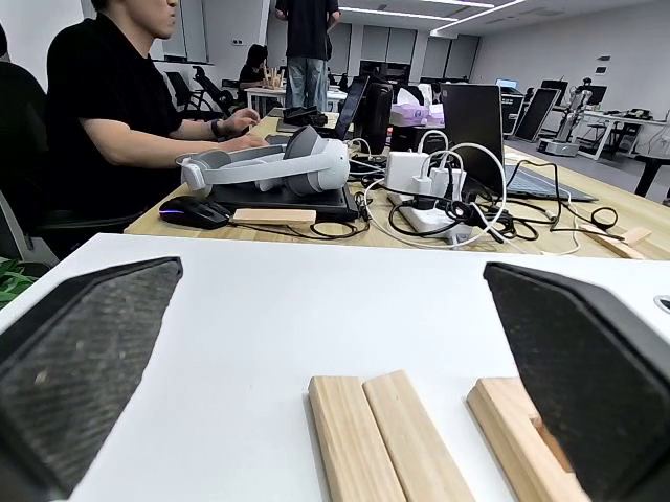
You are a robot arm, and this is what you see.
Query: I need to know if pixel (329, 383) is closer than 9 cm to the camera.
Result: No.
Query: camera to pixel (278, 192) distance pls
Result: 55.9 cm.
Query: Pixel (65, 475) — depth?
Result: 5.1 cm.
Query: Distance from camera: which is greater, pixel (305, 473) or pixel (566, 309)?
Result: Pixel (305, 473).
Query: Please estimate how far pixel (201, 390) lies from pixel (65, 475).
Result: 19.9 cm.
Query: Estimate depth: pixel (201, 390).
Result: 23.3 cm.
